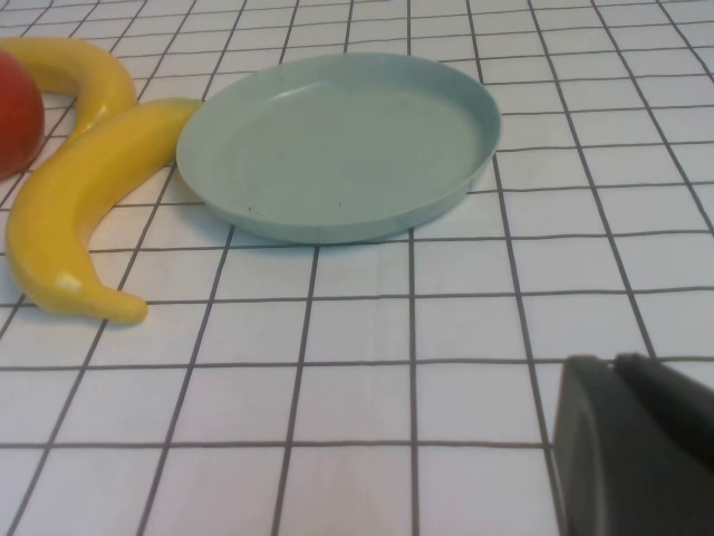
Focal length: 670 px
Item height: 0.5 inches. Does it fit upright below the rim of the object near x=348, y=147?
yes

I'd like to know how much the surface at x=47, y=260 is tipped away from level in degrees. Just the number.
16

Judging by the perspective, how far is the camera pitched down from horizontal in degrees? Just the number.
42

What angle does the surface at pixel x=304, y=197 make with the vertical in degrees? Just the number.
90

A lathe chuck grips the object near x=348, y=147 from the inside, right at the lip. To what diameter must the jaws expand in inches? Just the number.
6.9

